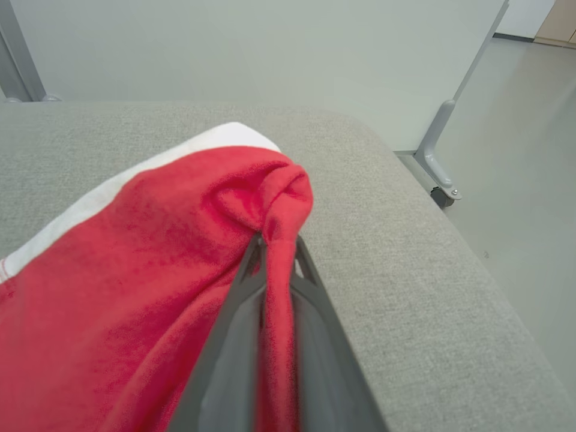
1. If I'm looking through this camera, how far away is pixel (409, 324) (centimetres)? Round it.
20cm.
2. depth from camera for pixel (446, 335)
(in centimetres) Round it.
20cm.
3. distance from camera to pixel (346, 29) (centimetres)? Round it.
61cm.
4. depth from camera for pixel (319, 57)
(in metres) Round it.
0.64m.
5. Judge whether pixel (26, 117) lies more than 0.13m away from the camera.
Yes.
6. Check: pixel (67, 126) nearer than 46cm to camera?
Yes.
